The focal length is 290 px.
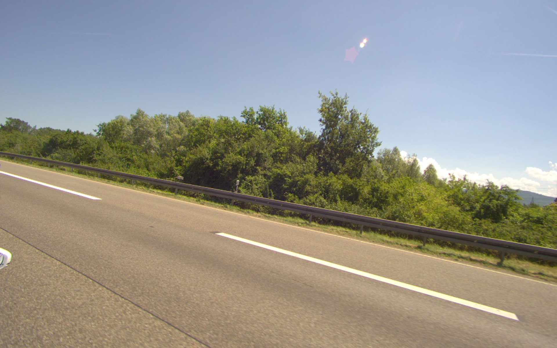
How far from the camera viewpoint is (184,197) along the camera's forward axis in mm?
15522

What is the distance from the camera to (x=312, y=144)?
1945cm

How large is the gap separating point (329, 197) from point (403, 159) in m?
58.9

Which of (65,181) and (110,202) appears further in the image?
(65,181)

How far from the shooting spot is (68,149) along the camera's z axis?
3158 cm

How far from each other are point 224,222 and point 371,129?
1329cm

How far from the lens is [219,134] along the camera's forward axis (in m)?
19.3

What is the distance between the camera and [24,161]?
30.3 m

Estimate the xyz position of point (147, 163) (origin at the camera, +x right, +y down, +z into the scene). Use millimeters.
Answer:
(-13232, -1785, 28621)

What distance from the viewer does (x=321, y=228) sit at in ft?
34.1

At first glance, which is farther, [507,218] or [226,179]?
[226,179]

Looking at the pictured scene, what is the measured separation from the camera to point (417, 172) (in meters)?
65.9

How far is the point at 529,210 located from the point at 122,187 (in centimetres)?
2028

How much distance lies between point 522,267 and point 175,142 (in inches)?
1972

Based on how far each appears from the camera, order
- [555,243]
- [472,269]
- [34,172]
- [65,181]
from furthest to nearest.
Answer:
[34,172]
[65,181]
[555,243]
[472,269]

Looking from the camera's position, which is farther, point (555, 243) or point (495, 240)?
point (555, 243)

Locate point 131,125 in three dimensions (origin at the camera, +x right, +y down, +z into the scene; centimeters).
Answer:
(-3138, -1144, 6052)

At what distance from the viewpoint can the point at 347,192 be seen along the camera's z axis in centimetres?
1397

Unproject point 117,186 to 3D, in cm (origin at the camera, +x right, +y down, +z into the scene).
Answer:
(-958, 25, 1693)

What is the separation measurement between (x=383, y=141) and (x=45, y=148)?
120ft

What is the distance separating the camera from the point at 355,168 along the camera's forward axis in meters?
16.0

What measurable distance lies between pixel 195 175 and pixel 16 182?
8.46m

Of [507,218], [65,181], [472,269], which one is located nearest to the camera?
[472,269]
